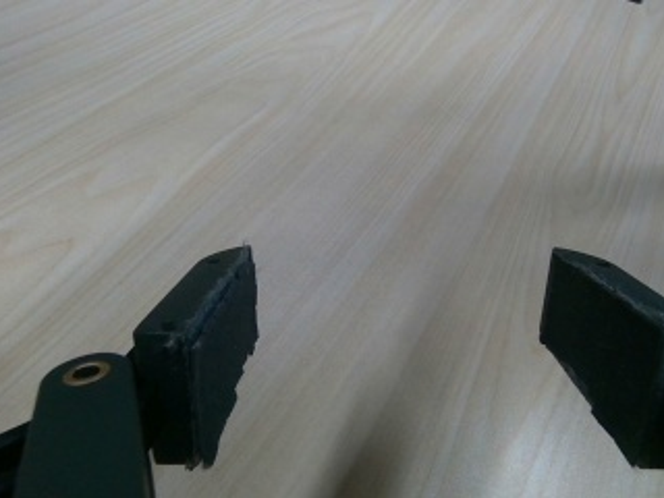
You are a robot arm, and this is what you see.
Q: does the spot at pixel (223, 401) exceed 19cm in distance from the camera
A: No.
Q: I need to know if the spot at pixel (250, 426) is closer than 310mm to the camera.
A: Yes.
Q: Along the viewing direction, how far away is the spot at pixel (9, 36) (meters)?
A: 0.250
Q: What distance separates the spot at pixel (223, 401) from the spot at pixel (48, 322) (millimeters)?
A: 103
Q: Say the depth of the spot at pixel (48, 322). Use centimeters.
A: 15.4
